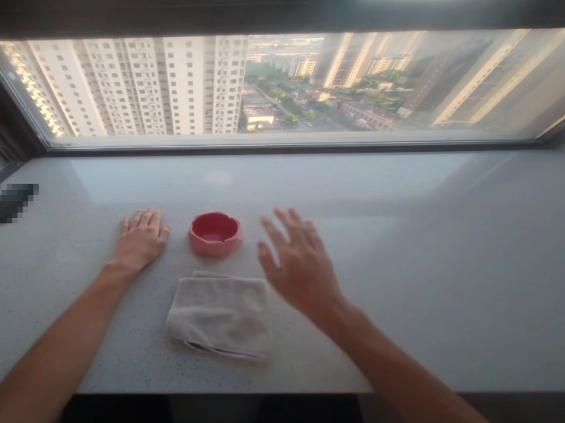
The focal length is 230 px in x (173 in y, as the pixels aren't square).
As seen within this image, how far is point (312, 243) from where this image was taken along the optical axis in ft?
1.238

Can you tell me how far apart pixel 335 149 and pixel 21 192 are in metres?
1.016

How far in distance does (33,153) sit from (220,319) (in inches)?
33.54

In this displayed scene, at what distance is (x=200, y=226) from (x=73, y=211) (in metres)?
0.337

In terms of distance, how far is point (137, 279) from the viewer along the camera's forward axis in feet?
1.211

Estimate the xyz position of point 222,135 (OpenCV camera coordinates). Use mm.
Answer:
(-198, -345, 768)

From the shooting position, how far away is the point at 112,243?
407 millimetres

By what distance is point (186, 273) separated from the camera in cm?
41.2

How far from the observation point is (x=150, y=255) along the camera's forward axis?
38.3 centimetres

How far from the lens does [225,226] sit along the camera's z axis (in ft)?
1.582

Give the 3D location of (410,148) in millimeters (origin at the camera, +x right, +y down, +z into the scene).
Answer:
(421, -301, 1018)

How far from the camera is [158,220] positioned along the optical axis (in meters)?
0.455

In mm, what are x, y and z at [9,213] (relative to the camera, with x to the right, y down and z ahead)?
(-620, 20, 373)

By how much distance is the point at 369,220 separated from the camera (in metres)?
1.253

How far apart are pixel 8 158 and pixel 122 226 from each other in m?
0.582

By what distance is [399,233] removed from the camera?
1.455 meters
